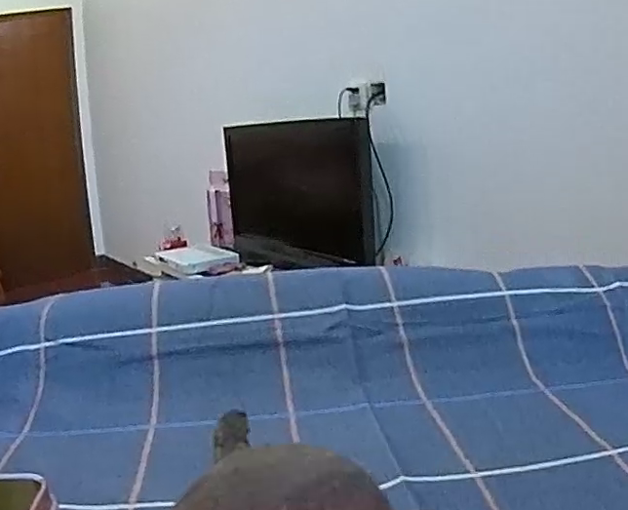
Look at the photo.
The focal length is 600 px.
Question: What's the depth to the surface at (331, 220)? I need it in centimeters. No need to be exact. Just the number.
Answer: 184

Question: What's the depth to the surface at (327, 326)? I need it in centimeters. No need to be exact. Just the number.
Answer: 43

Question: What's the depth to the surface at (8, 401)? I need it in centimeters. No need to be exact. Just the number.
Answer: 39

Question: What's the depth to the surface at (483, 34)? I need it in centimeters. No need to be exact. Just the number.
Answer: 143

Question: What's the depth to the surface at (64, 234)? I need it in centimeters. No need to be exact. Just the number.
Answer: 422

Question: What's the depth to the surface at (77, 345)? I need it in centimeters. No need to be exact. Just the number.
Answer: 42

